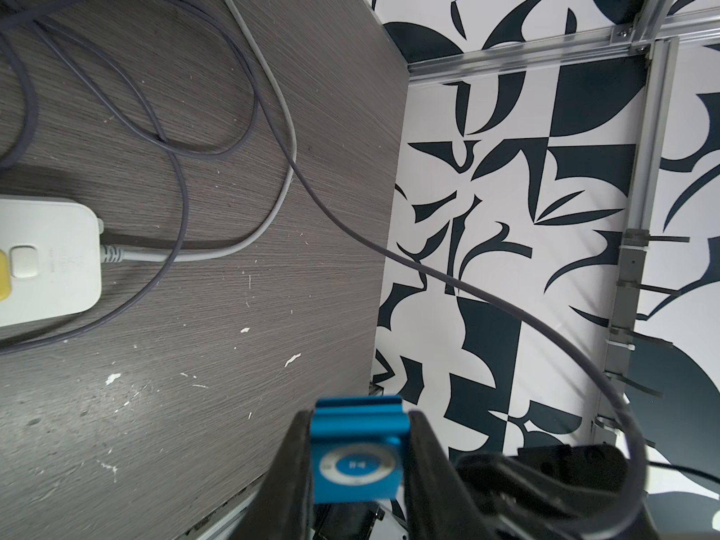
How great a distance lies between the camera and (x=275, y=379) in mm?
445

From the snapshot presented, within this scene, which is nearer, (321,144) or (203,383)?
(203,383)

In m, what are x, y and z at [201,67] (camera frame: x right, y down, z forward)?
(-0.154, -0.184, 0.285)

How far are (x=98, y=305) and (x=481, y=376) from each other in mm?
675

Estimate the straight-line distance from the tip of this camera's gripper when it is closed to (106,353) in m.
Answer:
0.27

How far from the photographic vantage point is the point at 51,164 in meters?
0.21

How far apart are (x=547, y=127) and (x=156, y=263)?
71.0 cm

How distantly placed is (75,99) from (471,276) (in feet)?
2.20

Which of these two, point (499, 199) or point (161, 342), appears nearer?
point (161, 342)

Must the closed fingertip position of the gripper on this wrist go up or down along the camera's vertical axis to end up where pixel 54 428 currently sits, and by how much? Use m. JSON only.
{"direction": "down", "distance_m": 0.068}

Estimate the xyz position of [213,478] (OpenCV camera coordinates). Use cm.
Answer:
(-18.0, 24.0, 37.6)

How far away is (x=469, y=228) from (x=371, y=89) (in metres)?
0.35

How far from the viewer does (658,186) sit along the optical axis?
52.6 cm

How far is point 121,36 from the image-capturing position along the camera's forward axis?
0.749ft

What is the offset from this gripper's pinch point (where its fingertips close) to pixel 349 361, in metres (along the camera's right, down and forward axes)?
(-0.019, 0.129, 0.536)

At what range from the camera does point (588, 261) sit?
57.7 cm

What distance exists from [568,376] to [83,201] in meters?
0.76

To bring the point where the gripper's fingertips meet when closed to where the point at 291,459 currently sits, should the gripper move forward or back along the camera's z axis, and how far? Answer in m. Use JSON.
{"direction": "back", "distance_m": 0.024}

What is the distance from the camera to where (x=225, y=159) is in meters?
0.32

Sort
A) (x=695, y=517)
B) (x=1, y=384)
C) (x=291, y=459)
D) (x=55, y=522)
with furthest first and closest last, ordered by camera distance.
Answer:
(x=695, y=517) → (x=55, y=522) → (x=1, y=384) → (x=291, y=459)

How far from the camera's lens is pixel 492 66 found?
0.65m

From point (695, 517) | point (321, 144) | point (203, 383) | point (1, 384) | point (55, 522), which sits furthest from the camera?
point (695, 517)

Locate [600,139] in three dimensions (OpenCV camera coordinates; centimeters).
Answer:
(45.3, -23.0, 56.5)

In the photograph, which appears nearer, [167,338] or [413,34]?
[167,338]

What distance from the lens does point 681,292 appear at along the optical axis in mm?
514

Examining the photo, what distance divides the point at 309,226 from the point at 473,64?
52.6 centimetres

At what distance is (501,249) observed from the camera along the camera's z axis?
65.2 cm
